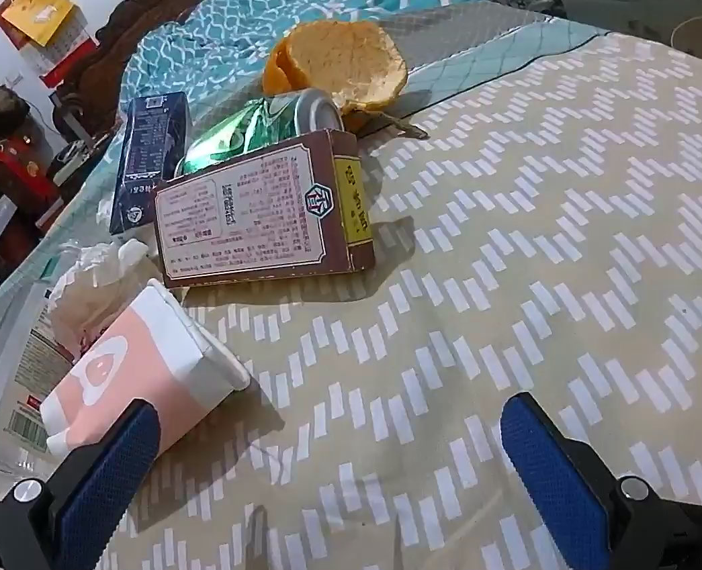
[request] Would you say the spot at (660, 273) is behind the spot at (563, 81), depth-wise, from the camera's view? True or false?
[reply] false
[request] Which is farther out, the spot at (472, 391) or the spot at (170, 81)?
[reply] the spot at (170, 81)
[request] Could you estimate how much farther the spot at (454, 49) is from the camera than the spot at (521, 302)?
[reply] 0.202m
[request] need distance the spot at (521, 302) to the spot at (170, 81)
[reply] 1.579m
[request] Looking at this photo, what's the depth of the spot at (640, 271)?
[reply] 0.125m
